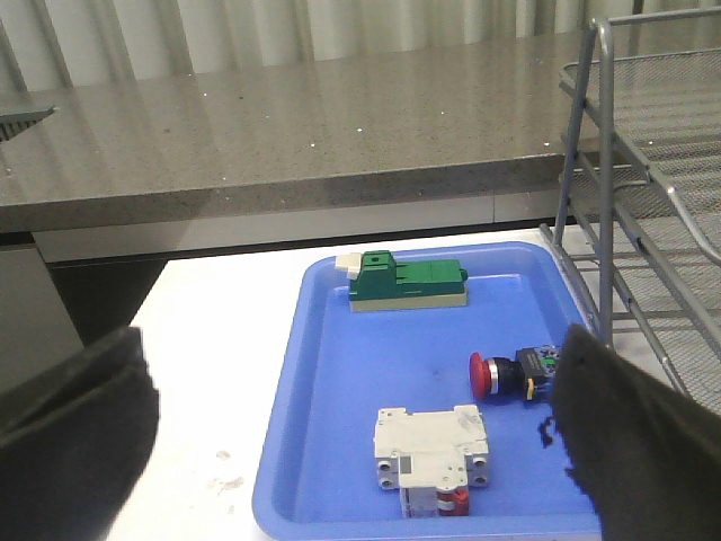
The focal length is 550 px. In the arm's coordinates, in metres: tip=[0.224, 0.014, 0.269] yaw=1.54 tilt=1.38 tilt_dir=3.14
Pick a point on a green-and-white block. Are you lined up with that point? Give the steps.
Green-and-white block: at (406, 283)
Where the gripper would land if lowered straight down: below the image
Error right in the image ≈ 0.021 m
Error up in the image ≈ 0.363 m
Image right, in the arm's axes = (cos(yaw), sin(yaw)) = (cos(1.54), sin(1.54)) = (0.031, 1.000)
Image up, in the arm's axes = (-sin(yaw), cos(yaw)) = (-1.000, 0.031)
Move = error right × image right + error up × image up = 0.021 × (0.031, 1.000) + 0.363 × (-1.000, 0.031) = (-0.362, 0.032) m
Goal = tip + move = (0.224, 0.014) + (-0.362, 0.032) = (-0.138, 0.046) m
Distance to move = √((-0.362)² + 0.032²) = 0.363 m
Lined up (within 0.02 m)? 0.363 ≥ 0.02, so no
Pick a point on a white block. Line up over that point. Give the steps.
White block: at (434, 457)
Where the gripper would land if lowered straight down: below the image
Error right in the image ≈ 0.024 m
Error up in the image ≈ 0.156 m
Image right, in the arm's axes = (cos(yaw), sin(yaw)) = (cos(1.54), sin(1.54)) = (0.031, 1.000)
Image up, in the arm's axes = (-sin(yaw), cos(yaw)) = (-1.000, 0.031)
Move = error right × image right + error up × image up = 0.024 × (0.031, 1.000) + 0.156 × (-1.000, 0.031) = (-0.155, 0.029) m
Goal = tip + move = (0.224, 0.014) + (-0.155, 0.029) = (0.069, 0.043) m
Distance to move = √((-0.155)² + 0.029²) = 0.158 m
Lined up already (within 0.02 m)? 0.158 ≥ 0.02, so no
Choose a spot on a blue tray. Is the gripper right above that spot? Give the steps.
Blue tray: at (328, 339)
Where the gripper would land if lowered straight down: below the image
Error right in the image ≈ -0.058 m
Error up in the image ≈ 0.325 m
Image right, in the arm's axes = (cos(yaw), sin(yaw)) = (cos(1.54), sin(1.54)) = (0.031, 1.000)
Image up, in the arm's axes = (-sin(yaw), cos(yaw)) = (-1.000, 0.031)
Move = error right × image right + error up × image up = -0.058 × (0.031, 1.000) + 0.325 × (-1.000, 0.031) = (-0.327, -0.048) m
Goal = tip + move = (0.224, 0.014) + (-0.327, -0.048) = (-0.103, -0.034) m
Distance to move = √((-0.327)² + (-0.048)²) = 0.331 m
Lined up (within 0.02 m)? 0.331 ≥ 0.02, so no
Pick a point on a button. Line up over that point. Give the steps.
Button: at (509, 373)
Where the gripper would land if lowered straight down: below the image
Error right in the image ≈ 0.091 m
Error up in the image ≈ 0.233 m
Image right, in the arm's axes = (cos(yaw), sin(yaw)) = (cos(1.54), sin(1.54)) = (0.031, 1.000)
Image up, in the arm's axes = (-sin(yaw), cos(yaw)) = (-1.000, 0.031)
Move = error right × image right + error up × image up = 0.091 × (0.031, 1.000) + 0.233 × (-1.000, 0.031) = (-0.230, 0.098) m
Goal = tip + move = (0.224, 0.014) + (-0.230, 0.098) = (-0.006, 0.112) m
Distance to move = √((-0.230)² + 0.098²) = 0.250 m
Lined up already (within 0.02 m)? 0.250 ≥ 0.02, so no
